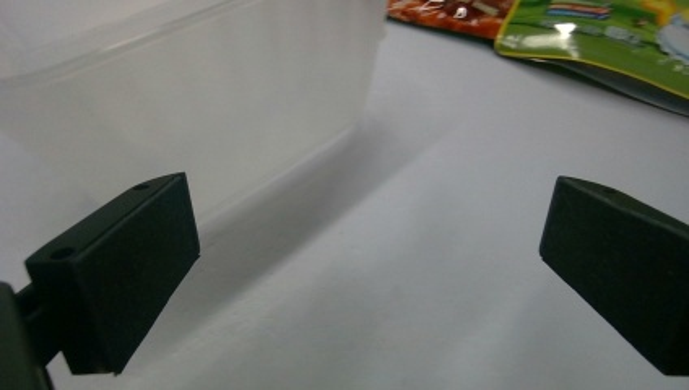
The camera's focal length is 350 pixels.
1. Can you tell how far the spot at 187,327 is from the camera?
14.0cm
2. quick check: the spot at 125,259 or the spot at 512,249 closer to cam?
The spot at 125,259
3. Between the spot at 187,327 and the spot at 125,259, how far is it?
8.7cm
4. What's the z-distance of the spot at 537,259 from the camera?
15.5cm
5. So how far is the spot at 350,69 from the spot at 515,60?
13.7cm
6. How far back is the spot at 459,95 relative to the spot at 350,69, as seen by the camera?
5.8cm
